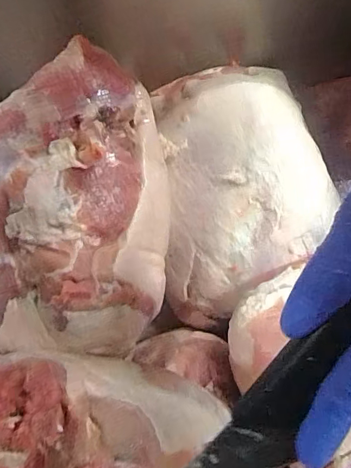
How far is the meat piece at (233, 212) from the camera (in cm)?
51.6
